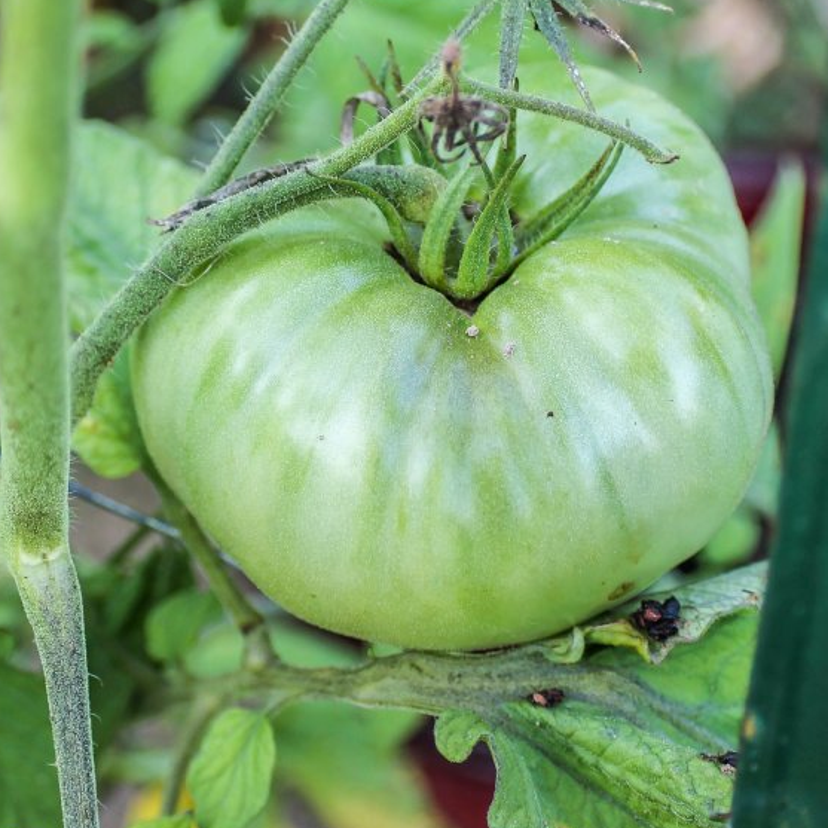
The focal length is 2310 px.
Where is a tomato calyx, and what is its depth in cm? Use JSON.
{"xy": [477, 214], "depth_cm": 34.5}
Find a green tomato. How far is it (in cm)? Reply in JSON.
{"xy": [470, 400], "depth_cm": 33.0}
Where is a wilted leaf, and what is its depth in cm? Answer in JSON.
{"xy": [616, 785], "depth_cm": 35.5}
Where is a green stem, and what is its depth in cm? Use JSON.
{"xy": [79, 809], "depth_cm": 33.7}
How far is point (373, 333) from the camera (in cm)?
33.5
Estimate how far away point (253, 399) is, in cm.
33.4
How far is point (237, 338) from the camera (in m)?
0.339
